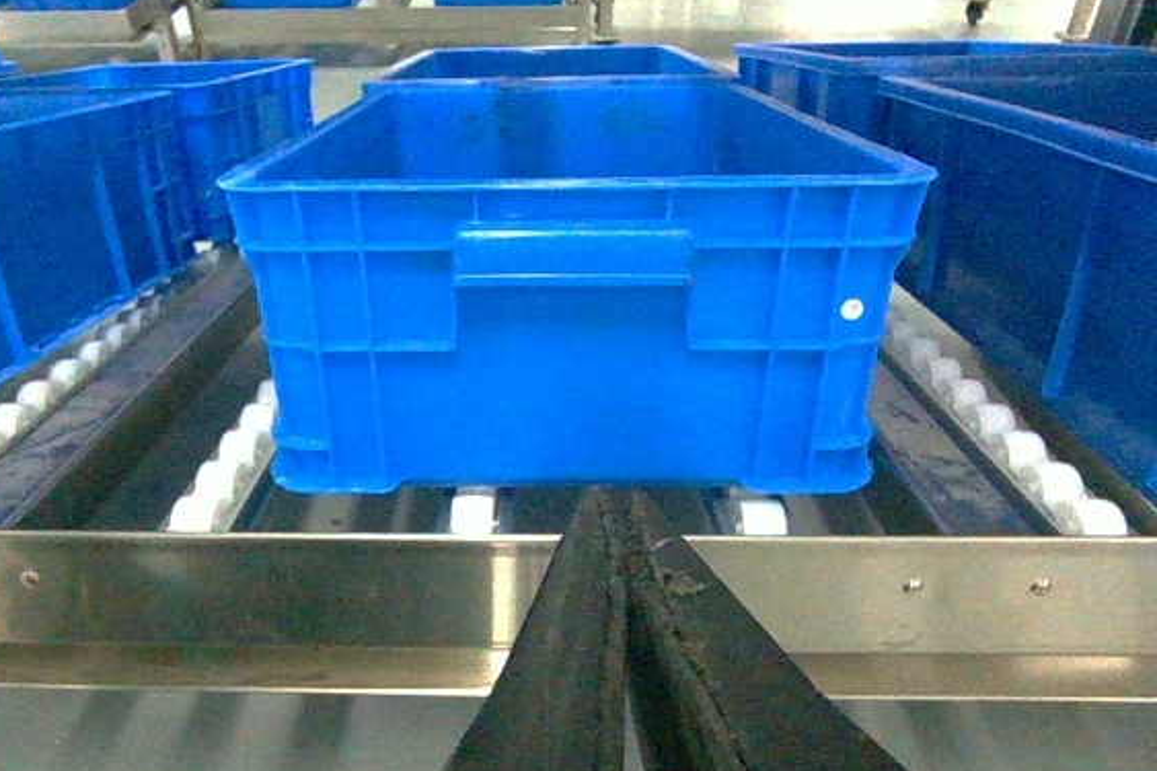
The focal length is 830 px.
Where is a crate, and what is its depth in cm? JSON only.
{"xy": [578, 280], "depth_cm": 35.7}
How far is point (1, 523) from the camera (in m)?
0.388
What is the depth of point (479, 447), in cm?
42.0
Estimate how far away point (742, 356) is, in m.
0.392
